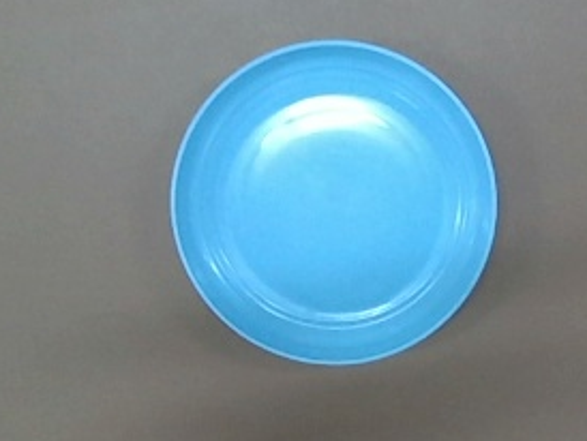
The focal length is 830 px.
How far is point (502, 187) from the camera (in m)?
0.528
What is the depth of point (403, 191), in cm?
52.1
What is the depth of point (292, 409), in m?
0.550
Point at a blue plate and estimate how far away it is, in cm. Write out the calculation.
Position in the image: (335, 202)
Edge pixels: (170, 203), (498, 203)
Size in the image = 498 - 170 = 328 px
Actual size: about 19.9 cm
Depth = focal length * actual size / size in the image = 830 * 19.9 / 328 = 50.4 cm
